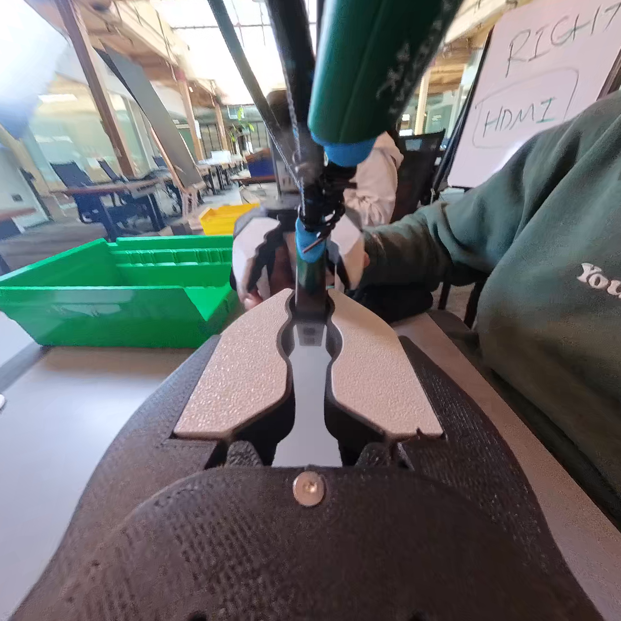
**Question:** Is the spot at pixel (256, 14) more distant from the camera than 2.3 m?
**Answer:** Yes.

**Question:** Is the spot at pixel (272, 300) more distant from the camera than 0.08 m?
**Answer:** Yes.

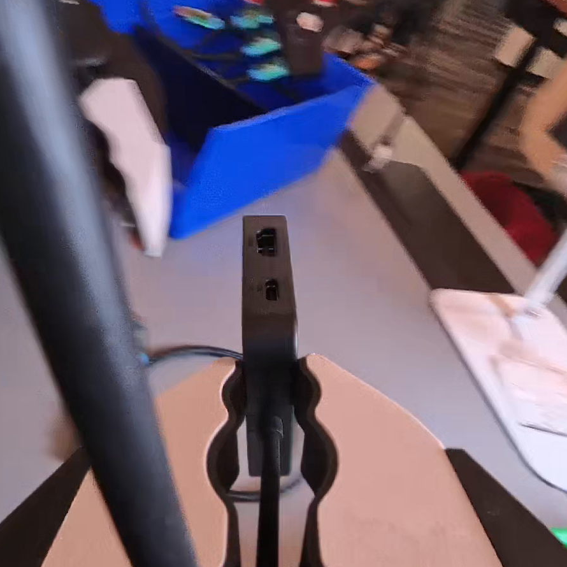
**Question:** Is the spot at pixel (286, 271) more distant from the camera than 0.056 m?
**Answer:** Yes.

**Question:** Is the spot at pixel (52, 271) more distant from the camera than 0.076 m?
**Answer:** No.

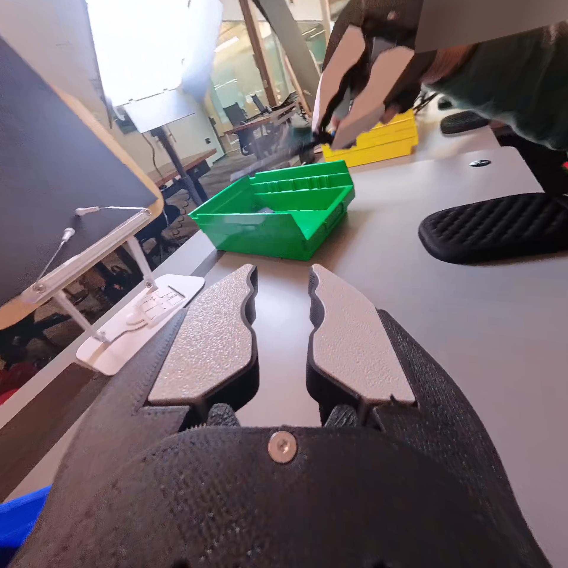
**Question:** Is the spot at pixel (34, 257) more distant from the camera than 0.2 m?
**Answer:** Yes.

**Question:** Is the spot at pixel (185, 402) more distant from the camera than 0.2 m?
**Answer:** No.

